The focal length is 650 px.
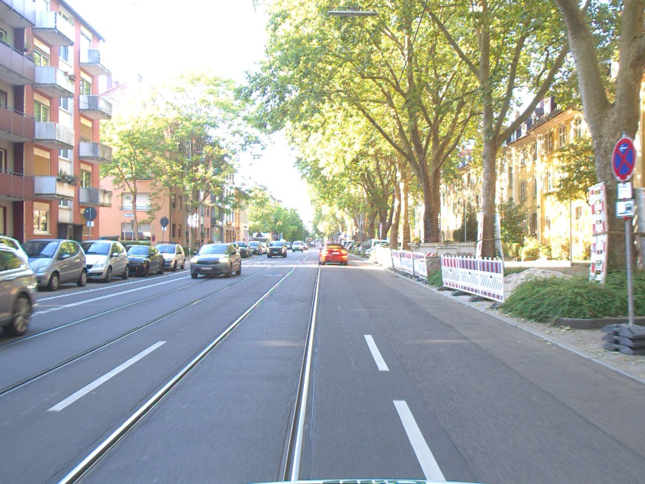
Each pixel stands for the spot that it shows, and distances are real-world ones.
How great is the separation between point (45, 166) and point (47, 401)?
107ft

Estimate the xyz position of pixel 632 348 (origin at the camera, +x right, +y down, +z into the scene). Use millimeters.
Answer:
(4298, 1402, 8928)

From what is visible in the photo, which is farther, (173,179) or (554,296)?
(173,179)

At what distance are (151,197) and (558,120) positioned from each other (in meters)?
36.7

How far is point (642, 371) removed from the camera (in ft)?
26.0

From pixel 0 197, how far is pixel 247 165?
43.7m

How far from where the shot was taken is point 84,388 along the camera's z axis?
22.7 feet

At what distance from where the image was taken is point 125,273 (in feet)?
92.4

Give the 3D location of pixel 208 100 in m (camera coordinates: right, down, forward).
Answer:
(-10.67, -12.62, 60.99)

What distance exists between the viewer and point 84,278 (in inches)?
921

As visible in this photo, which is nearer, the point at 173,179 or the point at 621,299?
the point at 621,299

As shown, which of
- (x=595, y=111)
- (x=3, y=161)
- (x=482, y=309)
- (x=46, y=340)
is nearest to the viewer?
(x=46, y=340)

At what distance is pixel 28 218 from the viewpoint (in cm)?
3394

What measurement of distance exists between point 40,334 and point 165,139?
4884cm

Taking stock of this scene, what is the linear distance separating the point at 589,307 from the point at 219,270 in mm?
19093

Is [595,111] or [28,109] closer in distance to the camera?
[595,111]

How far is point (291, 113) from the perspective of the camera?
117ft

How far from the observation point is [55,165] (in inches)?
1470

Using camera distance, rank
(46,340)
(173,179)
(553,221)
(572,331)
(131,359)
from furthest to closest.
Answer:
(173,179) > (553,221) > (572,331) > (46,340) > (131,359)

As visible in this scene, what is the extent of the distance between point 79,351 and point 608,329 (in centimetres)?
763

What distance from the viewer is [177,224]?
2708 inches

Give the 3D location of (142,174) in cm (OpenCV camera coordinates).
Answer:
(-1560, -560, 5693)

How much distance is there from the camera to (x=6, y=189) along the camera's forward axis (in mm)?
30132
